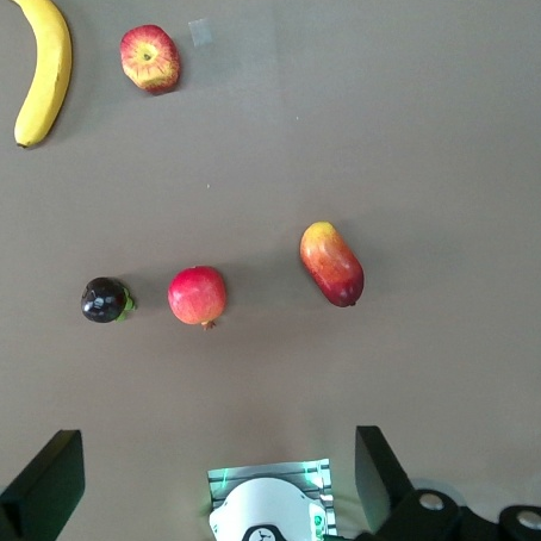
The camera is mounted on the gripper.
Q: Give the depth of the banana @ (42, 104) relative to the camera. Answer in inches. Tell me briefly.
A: The z-distance from the camera to the banana @ (42, 104) is 22 inches.
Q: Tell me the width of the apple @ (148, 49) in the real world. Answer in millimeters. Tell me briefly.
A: The width across the apple @ (148, 49) works out to 67 millimeters.
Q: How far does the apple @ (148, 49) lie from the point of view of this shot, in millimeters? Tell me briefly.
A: The apple @ (148, 49) has a depth from the camera of 527 millimeters.
